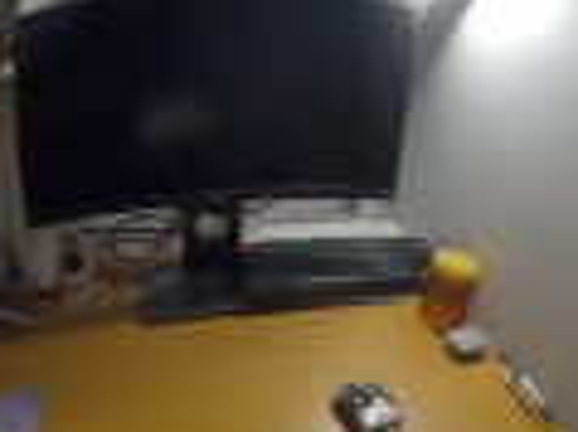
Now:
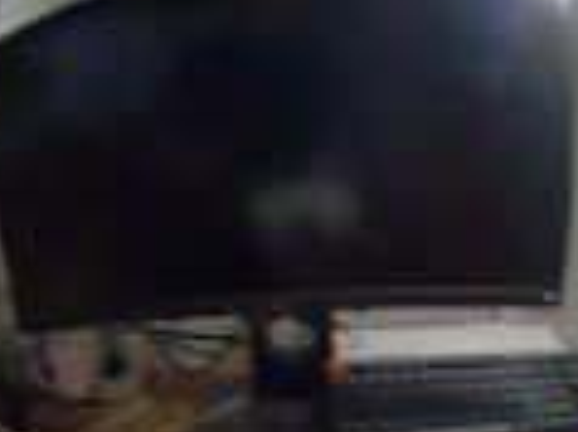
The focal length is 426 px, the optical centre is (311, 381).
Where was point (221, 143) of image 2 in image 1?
[188, 99]
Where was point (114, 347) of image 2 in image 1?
[73, 249]
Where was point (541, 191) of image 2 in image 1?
[382, 129]
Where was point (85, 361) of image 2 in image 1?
[52, 260]
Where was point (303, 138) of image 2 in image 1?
[238, 98]
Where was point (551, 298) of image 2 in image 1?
[387, 193]
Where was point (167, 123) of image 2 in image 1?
[155, 86]
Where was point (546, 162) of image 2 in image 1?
[386, 111]
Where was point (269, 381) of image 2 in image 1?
[196, 258]
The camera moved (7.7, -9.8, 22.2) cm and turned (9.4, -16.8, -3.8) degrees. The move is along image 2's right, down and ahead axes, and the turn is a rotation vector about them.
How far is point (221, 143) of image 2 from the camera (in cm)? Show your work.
Match in image 1: (188, 99)
Lens distortion: too large to triangulate
Depth ≈ 29.4 cm
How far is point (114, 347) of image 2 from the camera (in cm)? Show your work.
Match in image 1: (73, 249)
Lens distortion: too large to triangulate
Depth ≈ 57.1 cm
